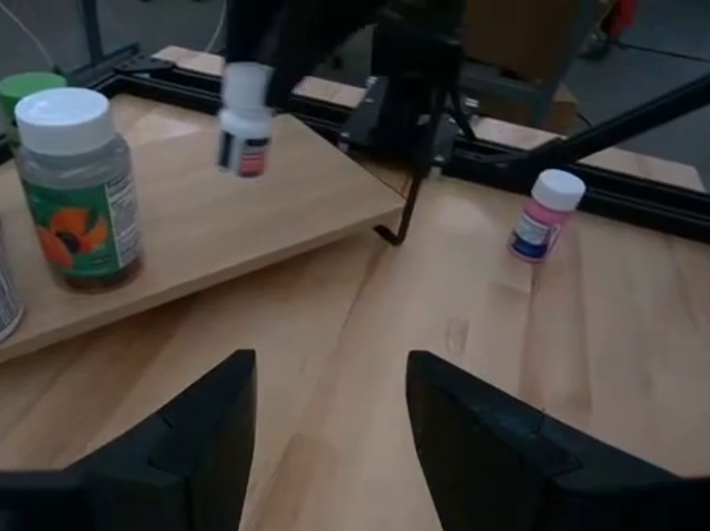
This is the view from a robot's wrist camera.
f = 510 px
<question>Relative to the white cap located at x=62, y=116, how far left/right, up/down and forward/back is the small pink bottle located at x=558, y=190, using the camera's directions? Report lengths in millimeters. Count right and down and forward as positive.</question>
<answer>[+345, +8, +161]</answer>
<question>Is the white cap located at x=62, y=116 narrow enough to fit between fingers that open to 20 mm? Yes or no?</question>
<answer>no</answer>
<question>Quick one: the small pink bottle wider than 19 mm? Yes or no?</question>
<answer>yes</answer>
